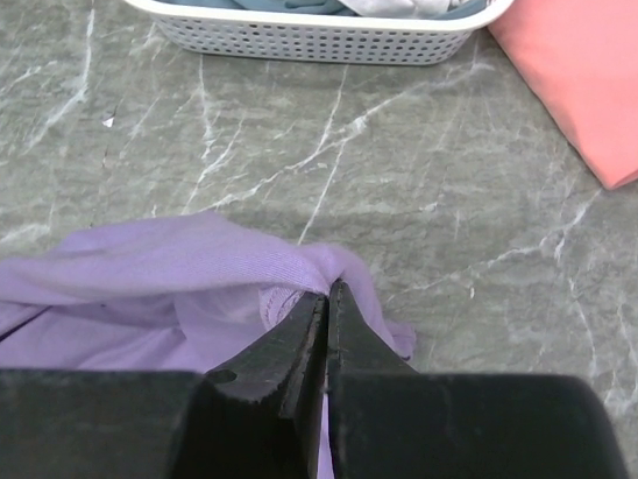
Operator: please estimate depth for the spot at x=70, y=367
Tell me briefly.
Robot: Approximately 363 mm.
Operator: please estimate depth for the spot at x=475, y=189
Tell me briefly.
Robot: Approximately 415 mm.
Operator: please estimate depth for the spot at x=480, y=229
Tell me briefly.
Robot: Approximately 406 mm.
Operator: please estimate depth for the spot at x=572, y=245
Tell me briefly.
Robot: Approximately 401 mm.
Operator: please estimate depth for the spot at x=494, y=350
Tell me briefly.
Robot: Approximately 380 mm.
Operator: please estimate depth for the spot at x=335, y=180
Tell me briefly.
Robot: Approximately 418 mm.
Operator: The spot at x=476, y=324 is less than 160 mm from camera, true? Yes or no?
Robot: No
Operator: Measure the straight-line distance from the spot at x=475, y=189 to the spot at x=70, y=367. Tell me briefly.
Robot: approx 370 mm
